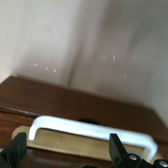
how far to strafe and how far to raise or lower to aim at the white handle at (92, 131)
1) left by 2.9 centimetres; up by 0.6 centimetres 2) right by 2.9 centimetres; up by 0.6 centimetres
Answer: 2
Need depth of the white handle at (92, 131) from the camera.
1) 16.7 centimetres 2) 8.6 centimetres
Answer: 1
